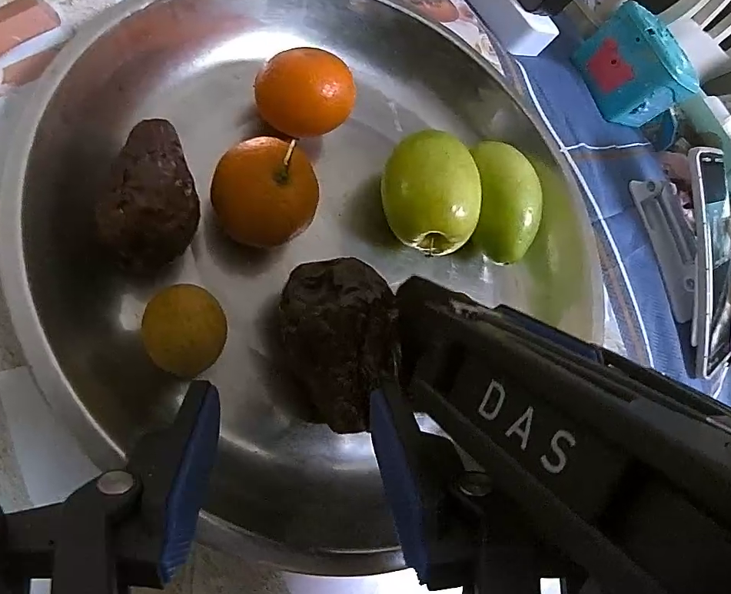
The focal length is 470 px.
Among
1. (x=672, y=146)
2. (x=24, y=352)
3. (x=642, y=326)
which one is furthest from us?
(x=672, y=146)

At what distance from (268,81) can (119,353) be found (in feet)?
0.361

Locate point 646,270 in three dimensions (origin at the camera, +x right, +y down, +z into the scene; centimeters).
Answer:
(19.4, -1.5, 28.3)

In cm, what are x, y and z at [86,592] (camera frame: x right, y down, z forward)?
(-3.4, 4.0, 4.5)

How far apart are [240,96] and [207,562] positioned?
0.174 metres

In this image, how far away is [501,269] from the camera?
0.706 feet

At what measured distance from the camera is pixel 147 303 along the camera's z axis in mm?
137

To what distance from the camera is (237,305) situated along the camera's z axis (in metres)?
0.153

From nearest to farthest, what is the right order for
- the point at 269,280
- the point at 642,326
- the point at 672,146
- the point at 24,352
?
the point at 24,352
the point at 269,280
the point at 642,326
the point at 672,146

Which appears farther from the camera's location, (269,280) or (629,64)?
(629,64)

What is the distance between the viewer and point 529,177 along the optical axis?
0.190 meters

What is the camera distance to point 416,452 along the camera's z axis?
92mm

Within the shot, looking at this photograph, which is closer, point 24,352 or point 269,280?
point 24,352

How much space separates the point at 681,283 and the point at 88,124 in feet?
1.218

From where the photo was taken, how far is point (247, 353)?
15.0cm

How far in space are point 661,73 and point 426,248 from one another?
10.94 inches

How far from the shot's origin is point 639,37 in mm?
282

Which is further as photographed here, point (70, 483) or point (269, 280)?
point (269, 280)

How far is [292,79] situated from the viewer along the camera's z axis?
157 mm

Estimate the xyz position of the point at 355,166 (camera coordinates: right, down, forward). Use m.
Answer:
(-0.003, -0.055, 0.195)

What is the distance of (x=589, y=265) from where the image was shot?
20.3 centimetres

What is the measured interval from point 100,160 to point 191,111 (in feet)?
0.145

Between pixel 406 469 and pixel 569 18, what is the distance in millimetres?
491
